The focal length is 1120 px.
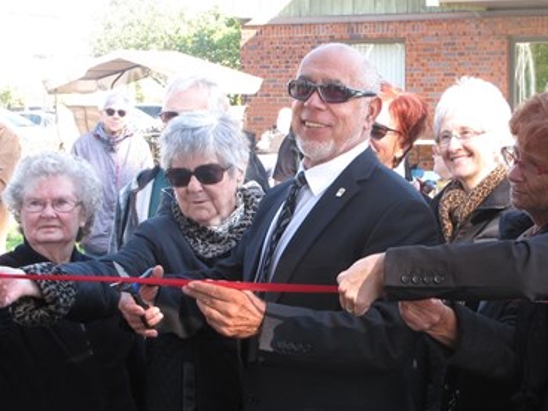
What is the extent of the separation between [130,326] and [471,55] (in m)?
17.2

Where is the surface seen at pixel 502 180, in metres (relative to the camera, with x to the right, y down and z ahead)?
(0.97, -0.10, 4.75)

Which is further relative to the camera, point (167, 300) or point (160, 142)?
point (160, 142)

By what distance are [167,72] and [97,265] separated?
15.1 m

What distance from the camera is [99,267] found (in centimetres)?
408

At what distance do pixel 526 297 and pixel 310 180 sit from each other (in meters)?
1.15

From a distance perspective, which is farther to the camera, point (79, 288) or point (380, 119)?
point (380, 119)

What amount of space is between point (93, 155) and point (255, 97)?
13.9 m

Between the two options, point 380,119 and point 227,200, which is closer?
point 227,200

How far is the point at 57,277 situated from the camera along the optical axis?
3.80 m

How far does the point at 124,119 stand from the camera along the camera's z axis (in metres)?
8.80

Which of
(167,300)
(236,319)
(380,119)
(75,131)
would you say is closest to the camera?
(236,319)

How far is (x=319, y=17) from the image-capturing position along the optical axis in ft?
70.7

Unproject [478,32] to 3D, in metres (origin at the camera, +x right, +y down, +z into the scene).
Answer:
(3.74, -3.17, 20.42)

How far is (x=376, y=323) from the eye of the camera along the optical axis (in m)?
3.38

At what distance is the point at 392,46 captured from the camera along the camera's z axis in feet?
69.7

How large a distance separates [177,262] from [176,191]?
35 cm

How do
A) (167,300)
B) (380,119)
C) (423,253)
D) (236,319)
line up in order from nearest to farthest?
(423,253), (236,319), (167,300), (380,119)

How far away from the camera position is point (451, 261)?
2779mm

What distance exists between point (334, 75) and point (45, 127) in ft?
75.0

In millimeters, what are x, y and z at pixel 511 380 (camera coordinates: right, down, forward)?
(774, 571, 3640)

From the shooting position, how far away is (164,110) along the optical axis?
6300mm

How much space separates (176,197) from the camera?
4575 millimetres
